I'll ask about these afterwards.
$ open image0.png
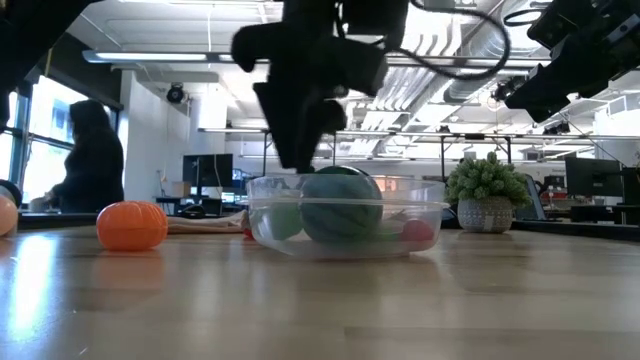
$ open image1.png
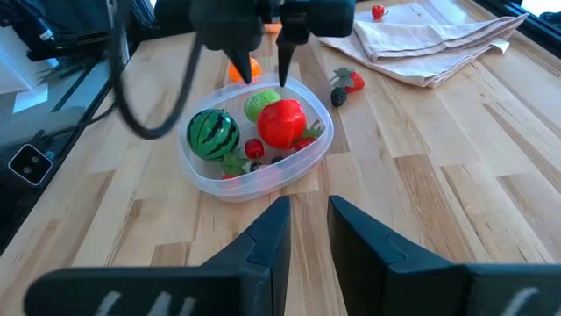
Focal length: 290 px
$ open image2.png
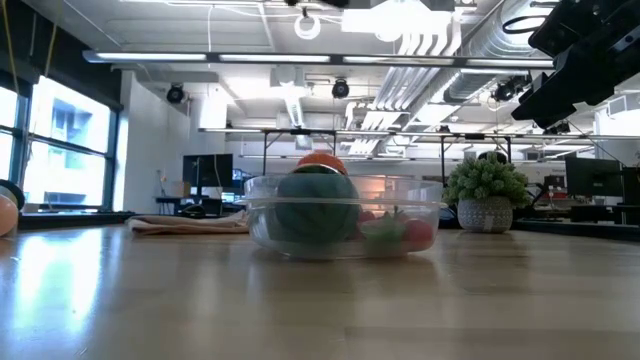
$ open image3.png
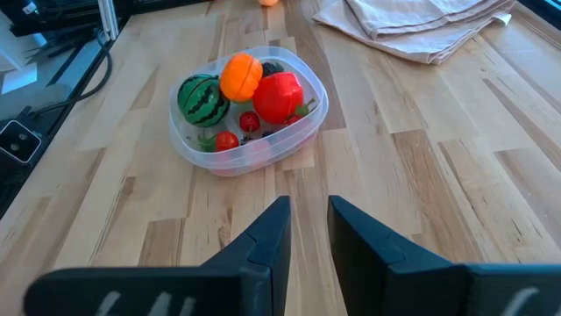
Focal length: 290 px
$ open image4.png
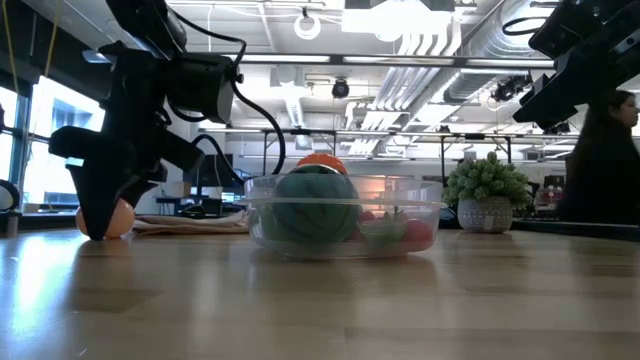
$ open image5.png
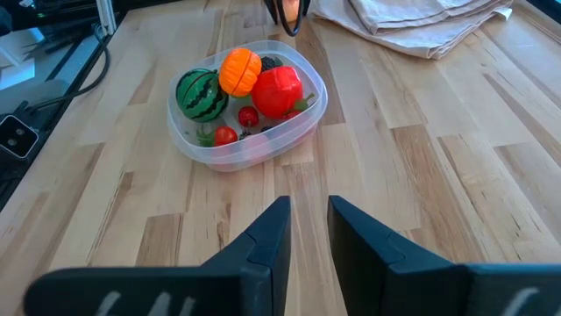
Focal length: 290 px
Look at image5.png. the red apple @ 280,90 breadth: 0.055 meters.
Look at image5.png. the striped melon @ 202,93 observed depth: 0.300 meters.
